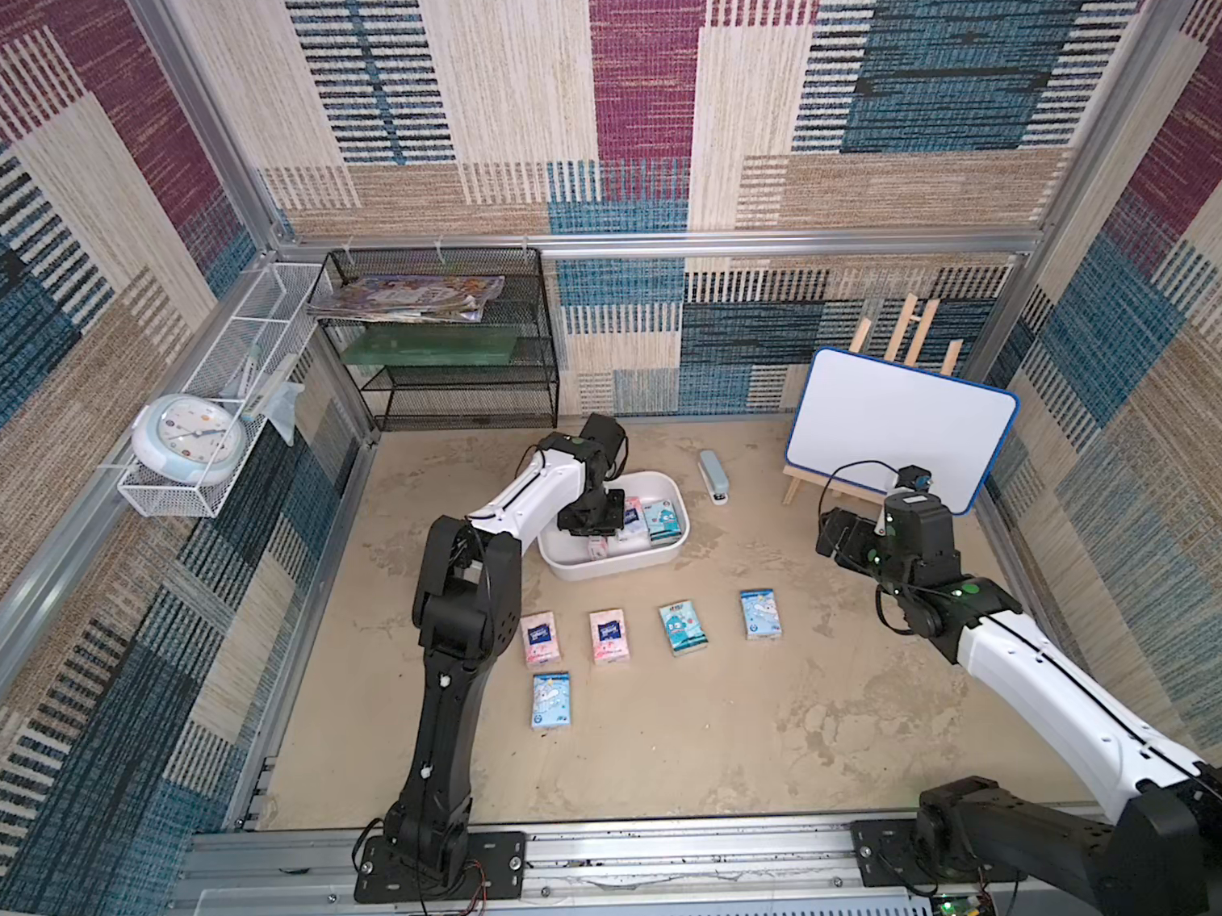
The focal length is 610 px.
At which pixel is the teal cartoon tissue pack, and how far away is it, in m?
(684, 631), 0.916 m
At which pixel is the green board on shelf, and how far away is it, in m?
(378, 344), 1.005 m
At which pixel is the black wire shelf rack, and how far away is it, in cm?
(522, 395), 121.4 cm
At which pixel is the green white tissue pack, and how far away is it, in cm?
(660, 518), 104.3 cm
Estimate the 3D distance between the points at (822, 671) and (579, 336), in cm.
69.9
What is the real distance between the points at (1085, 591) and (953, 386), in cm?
37.0
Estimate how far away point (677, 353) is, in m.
1.16
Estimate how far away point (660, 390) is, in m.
1.22
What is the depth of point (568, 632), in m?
0.94
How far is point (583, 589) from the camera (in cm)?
99.5
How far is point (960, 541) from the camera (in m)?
1.04
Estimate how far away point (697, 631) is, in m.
0.92
